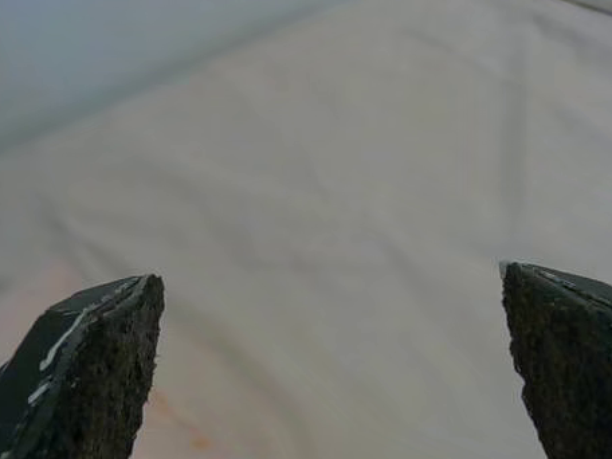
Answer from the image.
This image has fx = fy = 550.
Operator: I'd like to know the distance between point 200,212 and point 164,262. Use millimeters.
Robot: 75 mm
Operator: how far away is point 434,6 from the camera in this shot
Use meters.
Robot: 0.843 m
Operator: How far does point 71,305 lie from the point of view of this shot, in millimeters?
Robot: 83 mm
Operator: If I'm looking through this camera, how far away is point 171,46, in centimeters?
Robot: 84.9 cm
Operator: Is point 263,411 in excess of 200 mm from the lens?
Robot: yes
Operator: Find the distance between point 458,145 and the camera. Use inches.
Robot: 24.5 in
